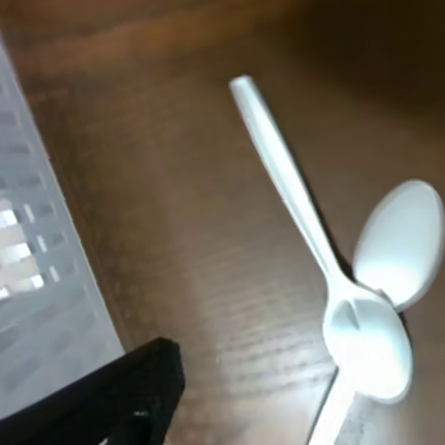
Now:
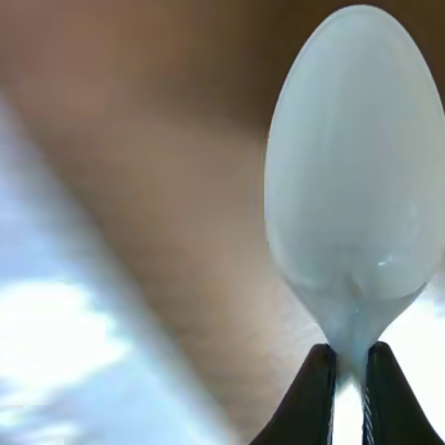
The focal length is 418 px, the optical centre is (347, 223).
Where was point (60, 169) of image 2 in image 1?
[91, 127]
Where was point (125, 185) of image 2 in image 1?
[140, 154]
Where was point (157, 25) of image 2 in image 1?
[208, 46]
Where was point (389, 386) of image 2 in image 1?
on the gripper
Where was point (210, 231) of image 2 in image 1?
[197, 209]
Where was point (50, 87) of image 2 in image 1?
[107, 63]
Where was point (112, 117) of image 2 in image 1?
[149, 100]
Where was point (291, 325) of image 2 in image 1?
[238, 301]
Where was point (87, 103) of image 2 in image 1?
[133, 84]
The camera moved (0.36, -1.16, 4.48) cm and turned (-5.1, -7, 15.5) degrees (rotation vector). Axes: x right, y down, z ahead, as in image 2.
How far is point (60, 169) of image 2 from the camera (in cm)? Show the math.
Same point in image 1: (91, 127)
Lens distortion: small
Corrected for the turn = (91, 127) rotated by (5.1, 7, -15.5) degrees = (133, 158)
Shift in x = 133 - 60 = 73 px
Pixels from centre = 133 - 347 = -214 px
Depth = (focal length · move right - pixels from centre · move ahead) / shift = (418 · 0.36 - (-214) · 4.48) / 73 = (150.48 - (-958.72)) / 73 = 1109.2 / 73 = 15.2 cm
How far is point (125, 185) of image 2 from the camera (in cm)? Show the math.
Same point in image 1: (140, 154)
Lens distortion: small
Corrected for the turn = (140, 154) rotated by (5.1, 7, -15.5) degrees = (183, 170)
Shift in x = 183 - 125 = 58 px
Pixels from centre = 183 - 347 = -164 px
Depth = (focal length · move right - pixels from centre · move ahead) / shift = (418 · 0.36 - (-164) · 4.48) / 58 = (150.48 - (-734.72)) / 58 = 885.2 / 58 = 15.3 cm
